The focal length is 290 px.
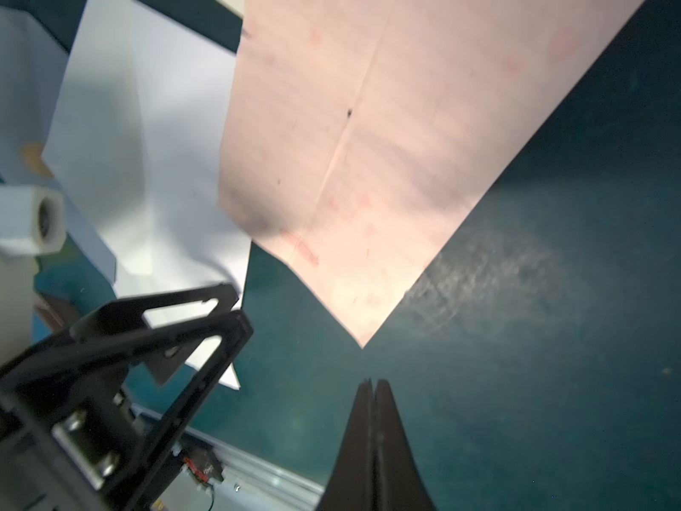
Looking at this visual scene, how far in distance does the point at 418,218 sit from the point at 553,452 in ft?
0.493

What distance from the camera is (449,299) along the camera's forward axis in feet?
0.504

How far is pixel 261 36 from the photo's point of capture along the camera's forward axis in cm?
14.6

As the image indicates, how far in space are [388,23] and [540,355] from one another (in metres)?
0.164

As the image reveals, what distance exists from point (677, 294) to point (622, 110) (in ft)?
0.235

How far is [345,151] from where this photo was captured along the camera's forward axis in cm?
14.8

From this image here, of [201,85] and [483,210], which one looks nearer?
[483,210]

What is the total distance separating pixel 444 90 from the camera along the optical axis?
0.114 metres

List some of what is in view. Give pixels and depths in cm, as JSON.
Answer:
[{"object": "pink lined letter paper", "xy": [401, 133], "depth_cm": 13.0}]

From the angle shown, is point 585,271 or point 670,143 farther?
point 585,271

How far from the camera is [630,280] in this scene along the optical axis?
0.108 metres

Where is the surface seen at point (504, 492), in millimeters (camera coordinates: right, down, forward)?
(112, 149, 193)

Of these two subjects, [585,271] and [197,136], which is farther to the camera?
[197,136]

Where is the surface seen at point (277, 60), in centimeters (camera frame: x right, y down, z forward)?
(-3.2, -9.4, 14.7)

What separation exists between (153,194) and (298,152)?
162 mm

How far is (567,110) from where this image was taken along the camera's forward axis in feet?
0.316

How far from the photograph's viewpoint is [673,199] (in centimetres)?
9.1

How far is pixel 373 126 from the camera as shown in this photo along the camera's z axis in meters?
0.135
